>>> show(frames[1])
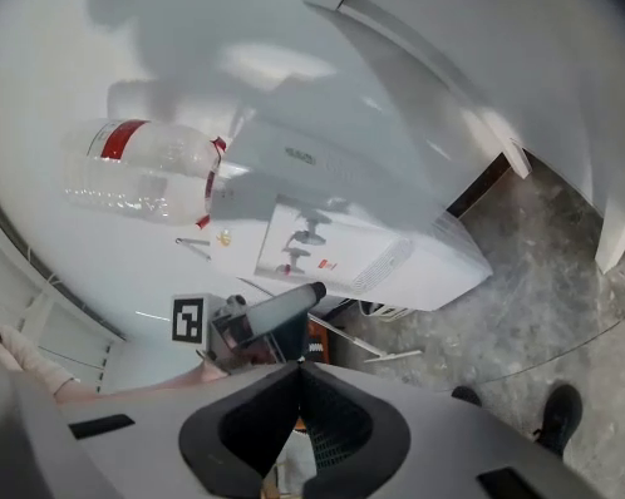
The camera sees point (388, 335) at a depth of 902 millimeters.
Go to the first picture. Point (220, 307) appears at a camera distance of 198 millimeters.
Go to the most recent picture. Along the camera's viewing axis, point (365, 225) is 362 millimeters out.
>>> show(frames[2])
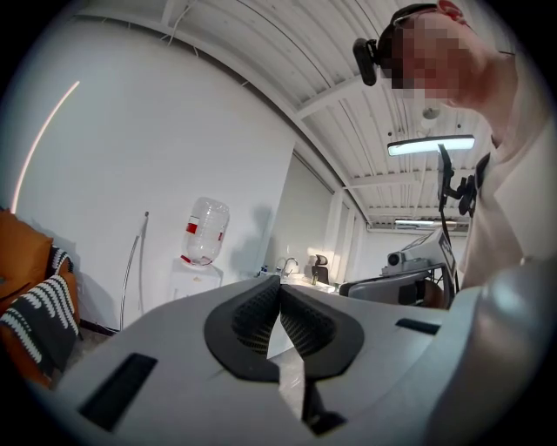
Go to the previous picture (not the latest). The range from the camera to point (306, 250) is 446 millimeters.
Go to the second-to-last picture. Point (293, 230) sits 394 millimeters from the camera.
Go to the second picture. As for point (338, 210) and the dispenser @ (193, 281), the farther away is point (338, 210).
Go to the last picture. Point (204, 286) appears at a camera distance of 695 millimeters.
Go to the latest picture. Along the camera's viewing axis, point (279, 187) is 1511 millimeters out.
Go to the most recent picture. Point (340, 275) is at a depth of 3163 millimeters.
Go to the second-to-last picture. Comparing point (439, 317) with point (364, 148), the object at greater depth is point (439, 317).
